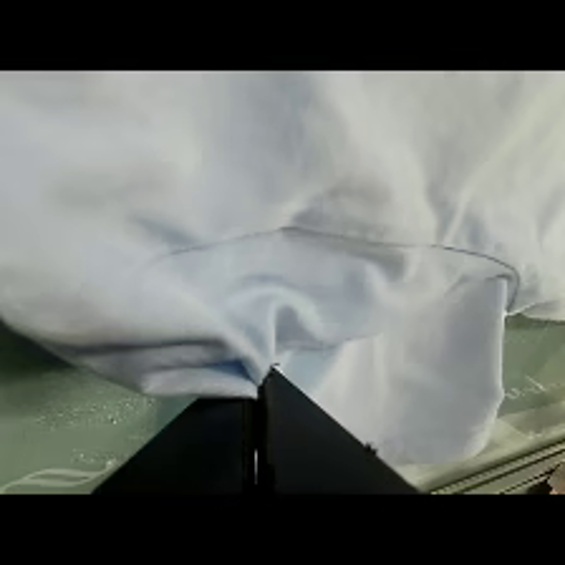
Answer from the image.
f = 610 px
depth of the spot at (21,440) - 0.153 meters
